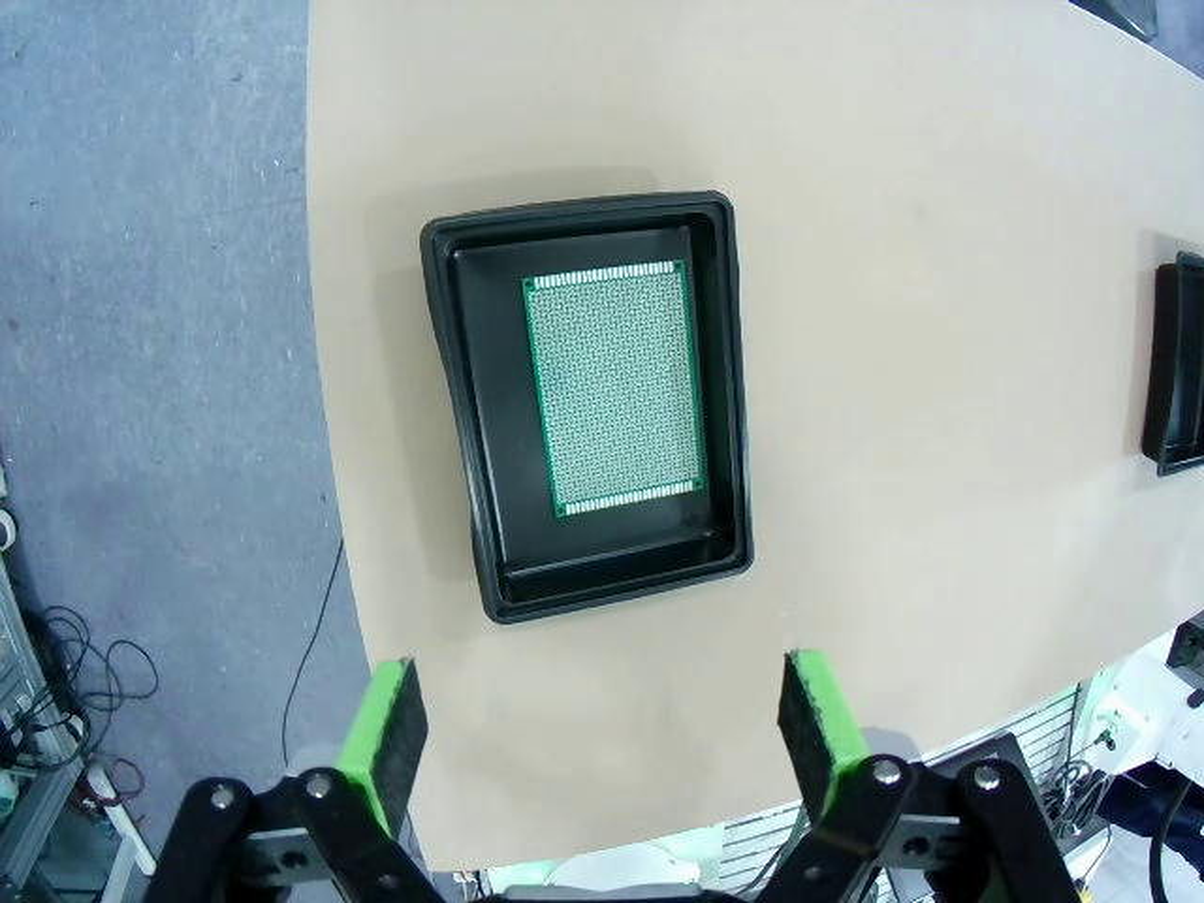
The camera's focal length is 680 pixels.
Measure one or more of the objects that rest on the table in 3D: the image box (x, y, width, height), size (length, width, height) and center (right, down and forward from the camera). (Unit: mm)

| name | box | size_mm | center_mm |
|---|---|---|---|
| black plastic tray | [420, 192, 332, 431] | [190, 137, 33] | [-3, -20, 316] |

